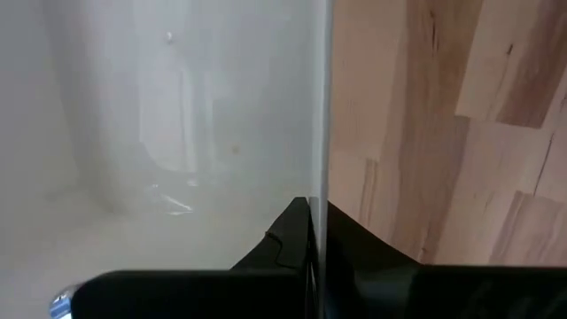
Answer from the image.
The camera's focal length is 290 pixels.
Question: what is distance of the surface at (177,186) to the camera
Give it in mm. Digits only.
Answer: 192

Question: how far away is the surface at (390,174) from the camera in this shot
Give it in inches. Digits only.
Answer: 9.2

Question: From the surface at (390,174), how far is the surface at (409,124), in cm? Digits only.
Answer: 4.4

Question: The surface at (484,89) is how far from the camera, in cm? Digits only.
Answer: 17.3

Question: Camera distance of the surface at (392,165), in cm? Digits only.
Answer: 23.0

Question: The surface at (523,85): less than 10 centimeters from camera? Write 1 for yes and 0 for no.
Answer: 0

